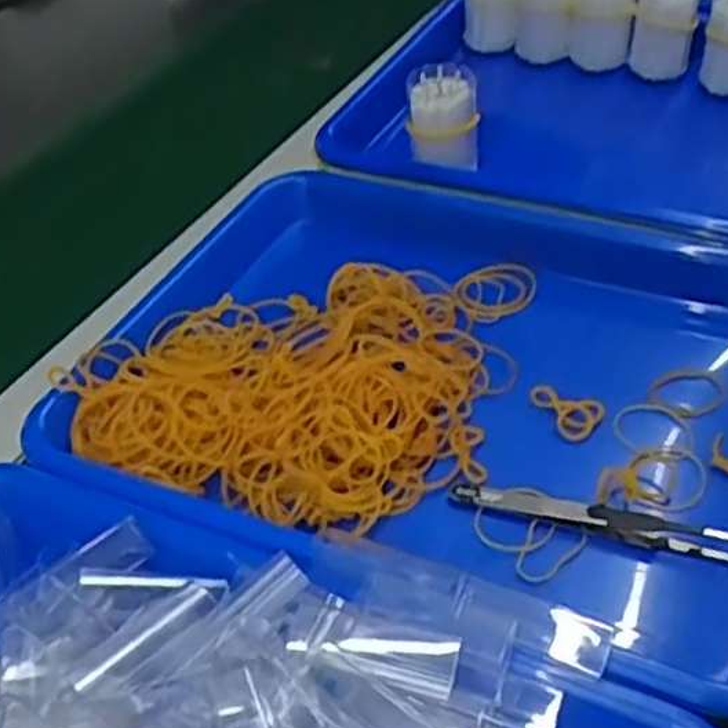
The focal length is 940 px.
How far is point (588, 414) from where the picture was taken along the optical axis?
417mm

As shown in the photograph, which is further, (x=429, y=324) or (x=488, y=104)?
(x=488, y=104)

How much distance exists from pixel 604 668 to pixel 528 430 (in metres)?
0.134

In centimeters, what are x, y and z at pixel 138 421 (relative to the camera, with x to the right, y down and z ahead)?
(-9.8, 2.5, 40.8)

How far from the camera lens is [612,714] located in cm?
30.1

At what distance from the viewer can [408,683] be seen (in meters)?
0.308

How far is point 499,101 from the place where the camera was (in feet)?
2.183

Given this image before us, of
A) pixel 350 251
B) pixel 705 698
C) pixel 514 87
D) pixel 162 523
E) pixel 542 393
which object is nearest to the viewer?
pixel 705 698

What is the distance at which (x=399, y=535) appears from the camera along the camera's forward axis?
1.267 ft

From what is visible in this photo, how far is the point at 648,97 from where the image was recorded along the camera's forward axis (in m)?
0.624

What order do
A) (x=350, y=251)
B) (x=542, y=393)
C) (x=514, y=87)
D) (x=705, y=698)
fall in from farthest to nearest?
(x=514, y=87), (x=350, y=251), (x=542, y=393), (x=705, y=698)

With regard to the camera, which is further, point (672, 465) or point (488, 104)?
point (488, 104)

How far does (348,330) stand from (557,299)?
0.392 feet

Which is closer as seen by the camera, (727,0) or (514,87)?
(727,0)

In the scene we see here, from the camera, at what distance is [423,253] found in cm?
52.8

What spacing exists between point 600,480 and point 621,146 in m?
0.329

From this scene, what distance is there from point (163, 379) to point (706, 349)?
0.274 m

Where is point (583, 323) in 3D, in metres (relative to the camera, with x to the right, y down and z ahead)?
(0.118, -0.022, 0.501)

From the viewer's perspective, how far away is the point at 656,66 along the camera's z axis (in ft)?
2.042

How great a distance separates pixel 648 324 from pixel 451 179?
0.135m

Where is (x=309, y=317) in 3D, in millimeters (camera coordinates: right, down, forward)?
(-28, -24, 487)

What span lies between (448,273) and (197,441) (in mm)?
188

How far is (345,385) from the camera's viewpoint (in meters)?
0.411
